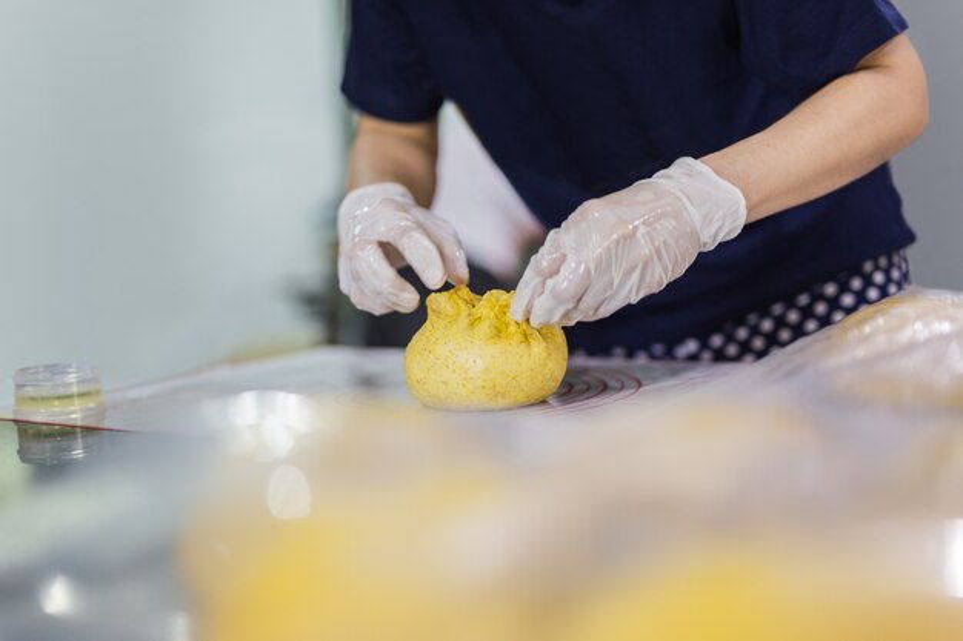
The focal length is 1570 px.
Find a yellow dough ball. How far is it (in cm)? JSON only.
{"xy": [482, 354], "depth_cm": 113.9}
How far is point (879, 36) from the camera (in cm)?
123.1
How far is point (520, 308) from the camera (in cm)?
115.9
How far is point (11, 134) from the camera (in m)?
1.786
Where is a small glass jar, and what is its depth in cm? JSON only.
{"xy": [56, 391], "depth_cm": 119.5}
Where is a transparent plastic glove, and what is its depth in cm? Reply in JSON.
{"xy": [626, 245], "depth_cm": 116.2}
